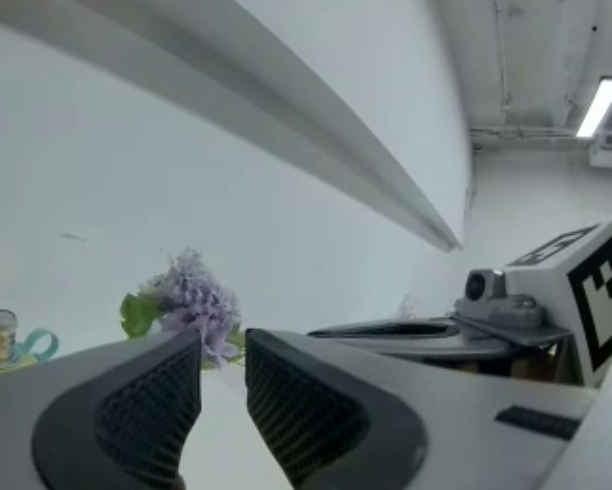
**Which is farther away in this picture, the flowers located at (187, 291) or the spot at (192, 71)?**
the spot at (192, 71)

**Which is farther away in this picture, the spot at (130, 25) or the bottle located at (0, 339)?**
the spot at (130, 25)

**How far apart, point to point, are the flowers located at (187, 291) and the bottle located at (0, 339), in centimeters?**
21.6 centimeters

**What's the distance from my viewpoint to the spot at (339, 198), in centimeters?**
107.3 centimeters

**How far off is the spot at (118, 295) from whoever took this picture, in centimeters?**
44.6 centimeters

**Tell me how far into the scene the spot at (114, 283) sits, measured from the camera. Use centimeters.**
43.7 centimeters

